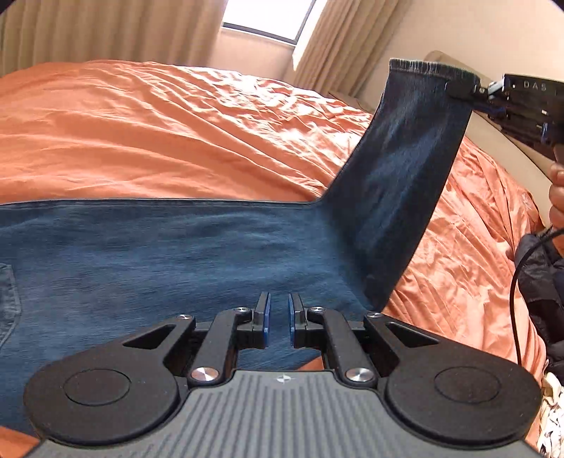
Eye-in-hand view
- depth check: the orange bed at (159, 134) beyond pixel (336, 47)?
A: No
B: Yes
- A
- Would you say pixel (253, 356) sits under 10 cm away from the camera?
A: No
B: Yes
- A
- Say the depth of pixel (325, 55).
A: 65.2 cm
B: 147.9 cm
C: 98.2 cm
D: 222.7 cm
- B
- dist the orange bed at (159, 134) to pixel (232, 25)?
A: 610.6 cm
B: 300.4 cm
C: 147.8 cm
- C
